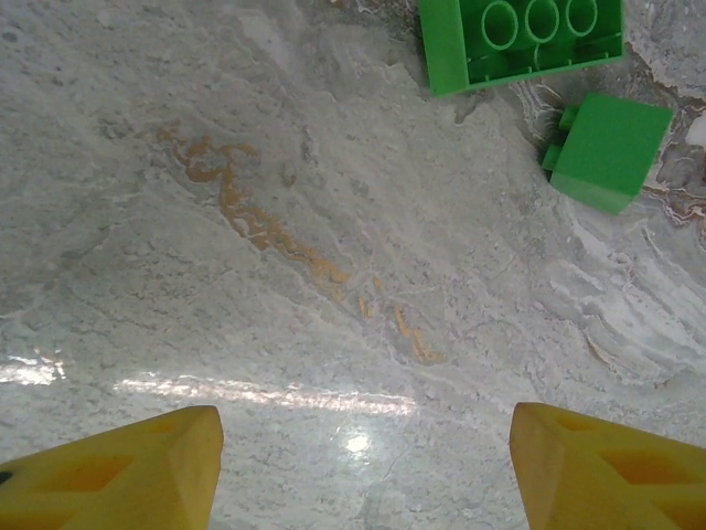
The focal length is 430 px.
The arm's lateral step to align the jaws with the green lego at column 601, row 165 is 8.3 cm right.
In this image, the depth of the green lego at column 601, row 165 is roughly 15.0 cm.
